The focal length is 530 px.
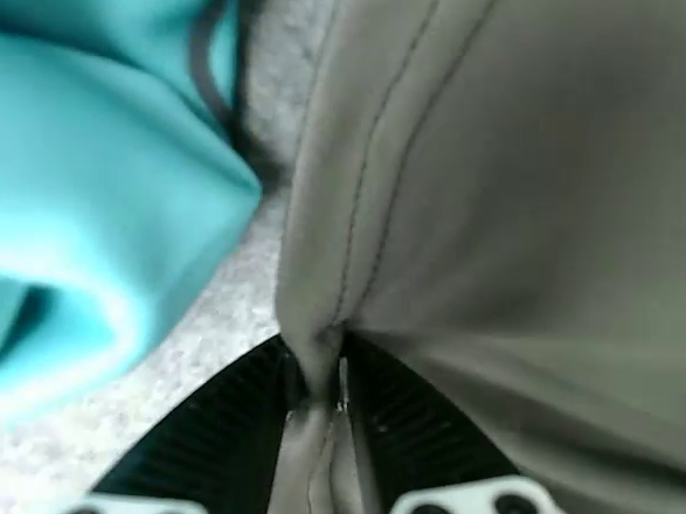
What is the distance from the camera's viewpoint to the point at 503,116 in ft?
0.345

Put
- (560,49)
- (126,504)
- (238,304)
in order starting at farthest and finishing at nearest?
(238,304) > (560,49) > (126,504)

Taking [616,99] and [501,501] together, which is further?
[616,99]

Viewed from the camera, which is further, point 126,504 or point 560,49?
point 560,49

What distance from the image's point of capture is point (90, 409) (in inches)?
5.78

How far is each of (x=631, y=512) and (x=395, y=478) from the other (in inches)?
3.99

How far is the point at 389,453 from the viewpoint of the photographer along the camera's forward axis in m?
0.088

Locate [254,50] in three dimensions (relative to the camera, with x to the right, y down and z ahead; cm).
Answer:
(-1.7, -3.9, 10.0)

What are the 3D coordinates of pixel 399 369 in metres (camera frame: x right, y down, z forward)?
(0.012, 0.023, 0.110)

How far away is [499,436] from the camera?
142mm

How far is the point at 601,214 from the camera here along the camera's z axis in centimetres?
11.5

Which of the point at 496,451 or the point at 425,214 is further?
the point at 425,214

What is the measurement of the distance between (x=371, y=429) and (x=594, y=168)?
0.069m

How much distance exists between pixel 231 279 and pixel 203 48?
0.048 metres

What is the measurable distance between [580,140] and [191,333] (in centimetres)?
9.6

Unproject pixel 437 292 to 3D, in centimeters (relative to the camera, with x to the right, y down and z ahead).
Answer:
(2.3, 0.9, 12.8)

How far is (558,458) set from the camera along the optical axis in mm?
144

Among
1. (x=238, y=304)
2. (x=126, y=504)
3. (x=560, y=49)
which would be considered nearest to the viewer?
(x=126, y=504)

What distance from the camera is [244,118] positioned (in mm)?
107

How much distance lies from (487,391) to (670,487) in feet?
0.197

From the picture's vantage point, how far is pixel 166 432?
91 millimetres

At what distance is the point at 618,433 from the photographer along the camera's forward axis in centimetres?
14.3

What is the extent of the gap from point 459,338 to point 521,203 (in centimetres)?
3.8
